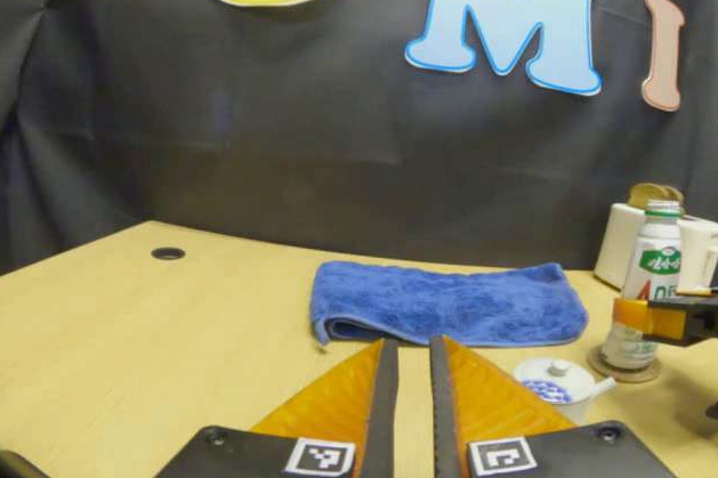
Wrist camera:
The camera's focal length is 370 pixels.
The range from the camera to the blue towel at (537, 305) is 47cm.
